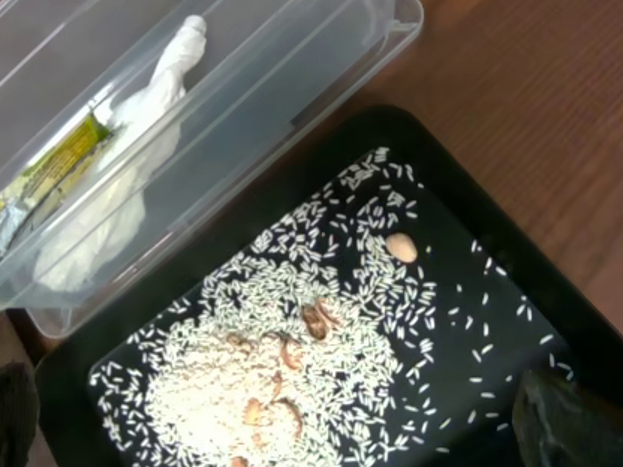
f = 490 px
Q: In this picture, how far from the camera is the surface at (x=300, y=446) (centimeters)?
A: The surface at (x=300, y=446) sits about 27.2 centimeters away.
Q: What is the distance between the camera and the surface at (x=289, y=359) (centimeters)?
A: I'd say 28.3 centimeters.
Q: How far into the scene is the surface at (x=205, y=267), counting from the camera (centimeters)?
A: Estimated at 30.3 centimeters.
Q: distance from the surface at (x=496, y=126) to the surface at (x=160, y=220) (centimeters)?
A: Estimated: 20.7 centimeters.
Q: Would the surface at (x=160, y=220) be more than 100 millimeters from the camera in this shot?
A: yes
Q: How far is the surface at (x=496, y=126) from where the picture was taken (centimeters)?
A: The surface at (x=496, y=126) sits about 28.9 centimeters away.
